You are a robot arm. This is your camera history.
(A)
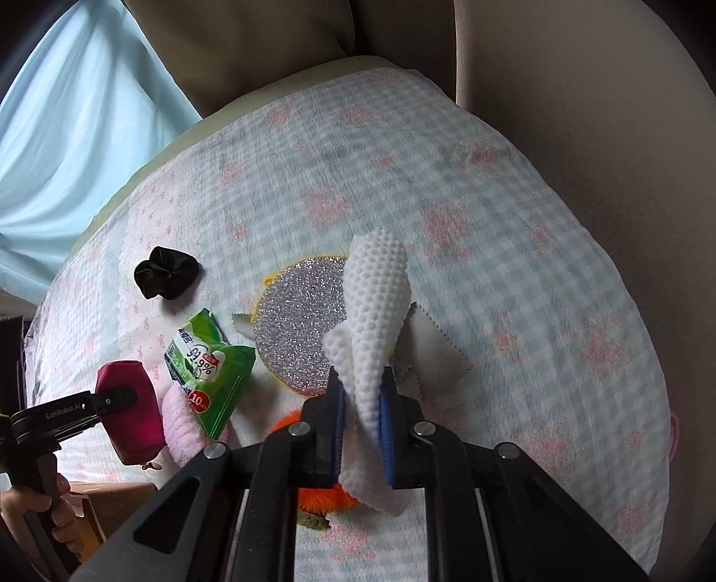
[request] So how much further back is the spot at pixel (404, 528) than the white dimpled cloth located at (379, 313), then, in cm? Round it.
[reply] 4
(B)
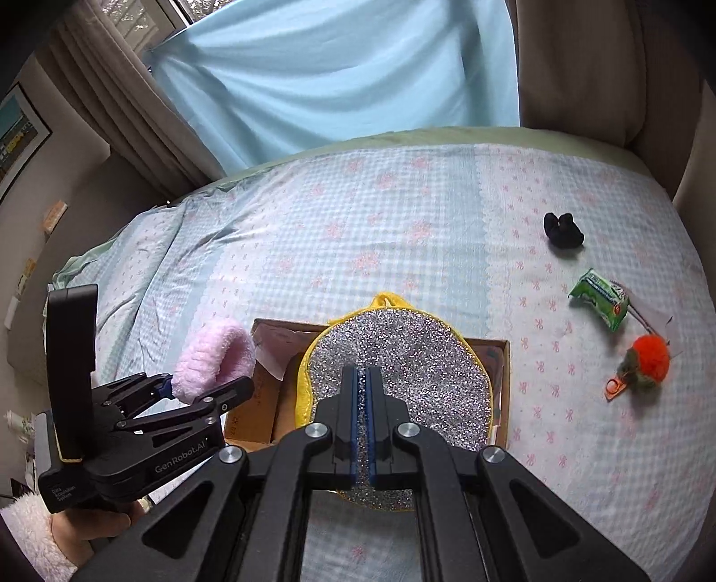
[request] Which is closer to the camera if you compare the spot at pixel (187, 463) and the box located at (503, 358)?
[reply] spot at pixel (187, 463)
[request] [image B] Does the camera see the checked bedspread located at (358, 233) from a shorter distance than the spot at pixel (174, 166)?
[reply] Yes.
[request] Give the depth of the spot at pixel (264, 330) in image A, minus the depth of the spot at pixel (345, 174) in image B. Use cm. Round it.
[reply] -40
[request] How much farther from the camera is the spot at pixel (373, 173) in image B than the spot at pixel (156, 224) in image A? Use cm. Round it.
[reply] 26
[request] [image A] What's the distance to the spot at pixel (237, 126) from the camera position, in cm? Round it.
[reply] 33
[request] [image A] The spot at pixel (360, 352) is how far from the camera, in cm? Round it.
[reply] 11
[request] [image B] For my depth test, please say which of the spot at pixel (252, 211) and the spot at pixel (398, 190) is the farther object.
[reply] spot at pixel (252, 211)
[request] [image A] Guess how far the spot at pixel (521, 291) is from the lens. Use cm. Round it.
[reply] 19
